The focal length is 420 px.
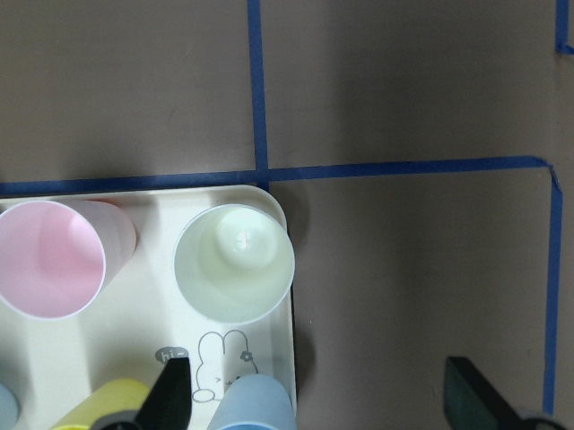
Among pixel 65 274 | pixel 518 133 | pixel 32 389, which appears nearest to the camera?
pixel 65 274

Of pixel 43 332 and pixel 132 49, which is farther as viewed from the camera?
pixel 43 332

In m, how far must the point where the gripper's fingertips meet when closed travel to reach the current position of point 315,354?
0.205

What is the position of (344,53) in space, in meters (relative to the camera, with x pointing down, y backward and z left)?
(-0.127, -0.321, -0.043)

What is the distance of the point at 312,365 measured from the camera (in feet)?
1.173

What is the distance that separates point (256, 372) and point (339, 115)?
22.6cm

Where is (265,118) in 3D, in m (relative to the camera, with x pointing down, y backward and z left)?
(-0.078, -0.328, 0.018)

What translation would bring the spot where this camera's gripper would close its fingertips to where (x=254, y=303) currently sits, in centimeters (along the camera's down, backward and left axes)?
(0.3, -13.2, 3.7)

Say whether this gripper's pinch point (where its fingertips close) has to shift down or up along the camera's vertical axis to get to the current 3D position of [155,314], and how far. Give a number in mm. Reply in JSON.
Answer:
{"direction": "down", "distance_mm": 25}

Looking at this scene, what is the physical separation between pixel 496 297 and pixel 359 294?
0.379ft

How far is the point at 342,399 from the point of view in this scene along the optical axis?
362mm

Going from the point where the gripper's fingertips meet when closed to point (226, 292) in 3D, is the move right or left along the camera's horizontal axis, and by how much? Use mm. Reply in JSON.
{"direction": "left", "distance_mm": 59}

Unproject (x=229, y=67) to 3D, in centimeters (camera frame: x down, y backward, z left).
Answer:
(-11.6, -32.2, 4.7)

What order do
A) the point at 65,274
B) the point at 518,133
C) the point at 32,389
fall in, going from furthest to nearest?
the point at 32,389, the point at 518,133, the point at 65,274

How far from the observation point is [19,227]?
273mm

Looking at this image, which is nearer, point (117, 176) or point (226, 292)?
point (226, 292)

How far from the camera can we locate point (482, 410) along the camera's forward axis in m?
0.117

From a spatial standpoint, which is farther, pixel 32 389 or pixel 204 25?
pixel 32 389

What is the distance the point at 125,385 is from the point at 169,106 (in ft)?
0.755

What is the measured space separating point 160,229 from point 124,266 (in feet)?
0.143

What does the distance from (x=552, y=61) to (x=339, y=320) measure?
0.267 m

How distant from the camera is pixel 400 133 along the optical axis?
1.083ft

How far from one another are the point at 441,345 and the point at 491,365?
4.8 cm

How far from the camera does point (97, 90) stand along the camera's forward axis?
324mm

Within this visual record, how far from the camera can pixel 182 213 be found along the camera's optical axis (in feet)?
1.102

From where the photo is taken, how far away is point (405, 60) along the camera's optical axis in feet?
1.058

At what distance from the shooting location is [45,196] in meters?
0.336
